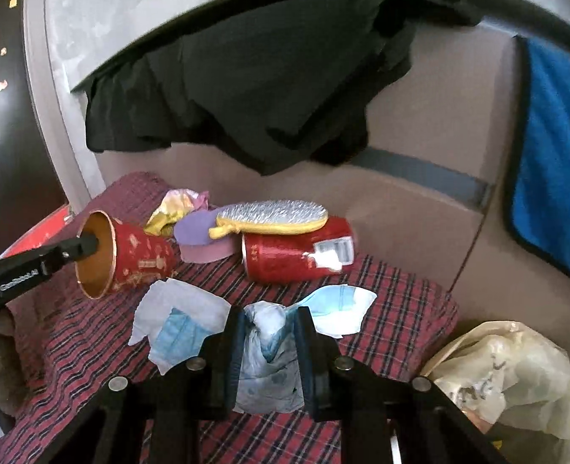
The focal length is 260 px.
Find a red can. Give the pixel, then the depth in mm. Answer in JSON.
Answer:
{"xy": [295, 252], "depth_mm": 226}

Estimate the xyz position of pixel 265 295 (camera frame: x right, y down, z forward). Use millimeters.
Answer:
(-19, 61, 248)

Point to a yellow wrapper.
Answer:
(172,207)

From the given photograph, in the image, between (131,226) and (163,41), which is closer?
(131,226)

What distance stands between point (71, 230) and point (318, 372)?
0.506 metres

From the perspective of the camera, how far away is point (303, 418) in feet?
0.498

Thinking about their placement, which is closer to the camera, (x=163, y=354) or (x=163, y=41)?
(x=163, y=354)

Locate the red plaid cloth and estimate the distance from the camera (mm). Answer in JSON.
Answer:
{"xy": [271, 459], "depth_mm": 127}

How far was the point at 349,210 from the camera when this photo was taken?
26.7cm

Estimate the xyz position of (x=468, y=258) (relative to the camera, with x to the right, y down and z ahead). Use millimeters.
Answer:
(180, 23, 206)

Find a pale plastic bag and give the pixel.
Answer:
(503, 387)

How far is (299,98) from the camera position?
0.606ft

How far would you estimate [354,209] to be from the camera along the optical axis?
0.863 ft

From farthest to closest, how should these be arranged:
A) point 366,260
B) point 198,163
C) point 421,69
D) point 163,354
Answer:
point 198,163
point 366,260
point 421,69
point 163,354

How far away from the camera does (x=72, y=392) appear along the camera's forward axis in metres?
0.146

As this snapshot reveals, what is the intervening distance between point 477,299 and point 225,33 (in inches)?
14.64

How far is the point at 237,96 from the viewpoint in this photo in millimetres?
206

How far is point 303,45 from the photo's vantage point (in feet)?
0.536

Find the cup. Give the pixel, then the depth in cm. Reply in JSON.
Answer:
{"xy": [125, 254], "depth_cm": 15.8}

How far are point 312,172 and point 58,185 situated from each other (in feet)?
7.188

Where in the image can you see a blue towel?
(562, 164)

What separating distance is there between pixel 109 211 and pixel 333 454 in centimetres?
47.9

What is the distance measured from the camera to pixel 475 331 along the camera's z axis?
0.191 m
